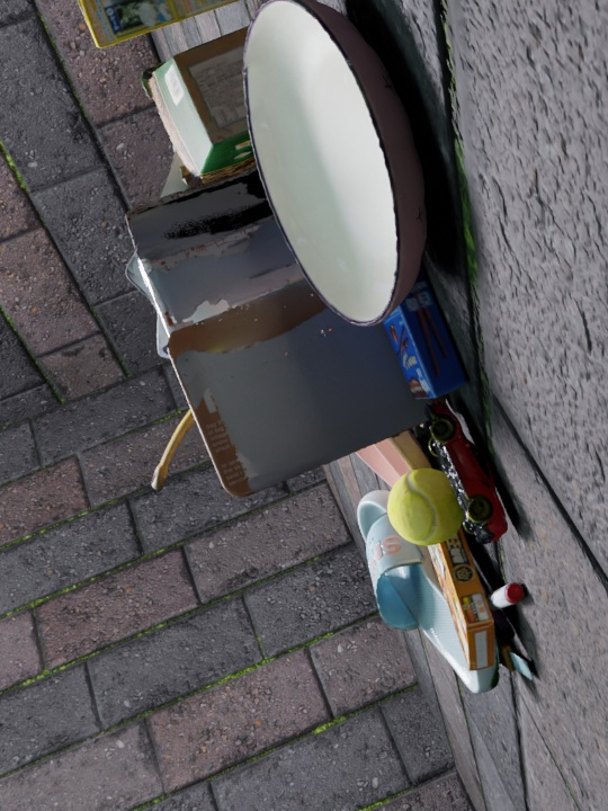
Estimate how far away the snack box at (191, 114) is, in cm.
89.0
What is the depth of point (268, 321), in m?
0.71
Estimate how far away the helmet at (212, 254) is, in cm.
105.7
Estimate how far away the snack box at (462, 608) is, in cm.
91.0
